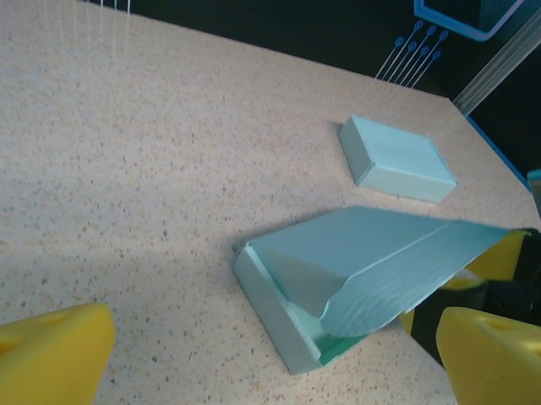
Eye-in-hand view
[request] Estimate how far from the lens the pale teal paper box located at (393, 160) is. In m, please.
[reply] 0.44 metres.
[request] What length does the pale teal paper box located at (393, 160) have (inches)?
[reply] 7 inches.
